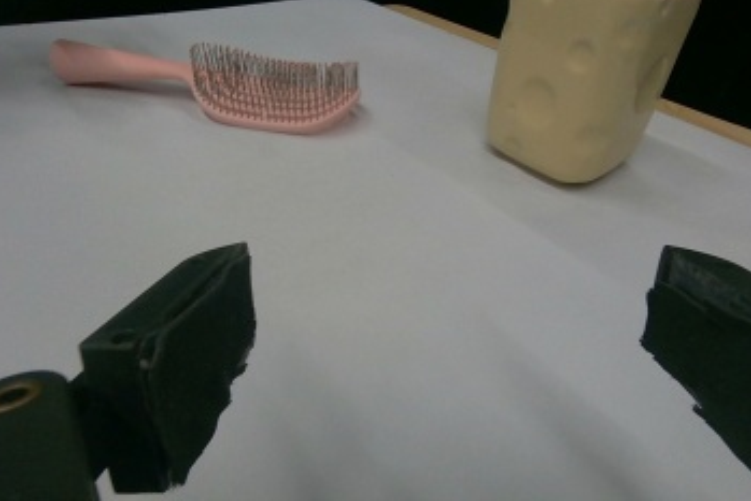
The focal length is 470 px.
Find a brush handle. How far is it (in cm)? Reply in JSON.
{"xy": [84, 63], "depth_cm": 33.5}
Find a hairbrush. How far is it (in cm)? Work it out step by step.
Location: (261, 93)
Opposite edges: (51, 61), (356, 102)
Apparent span = √((356 − 51)² + (102 − 61)²) = 308 px
Actual span ≈ 22.2 cm
Distance = focal length × actual span ÷ apparent span = 470 × 22.2 ÷ 308 = 33.9 cm
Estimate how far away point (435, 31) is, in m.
0.540
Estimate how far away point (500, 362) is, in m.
0.184
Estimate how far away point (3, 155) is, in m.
0.274
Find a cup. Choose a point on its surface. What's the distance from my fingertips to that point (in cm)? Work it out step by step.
Where the fingertips would meet: at (438, 269), depth ≈ 11.2 cm
Cup: at (594, 35), depth ≈ 23.4 cm
Forward = object depth − fingertip depth = 23.4 − 11.2 = 12.2 cm
Right of the fingertips ≈ 8.8 cm
Down from the fingertips ≈ -11.1 cm
Straight-line distance = √(forward² + right² + down²) = √(12.2² + 8.8² + (-11.1)²) = 18.7 cm
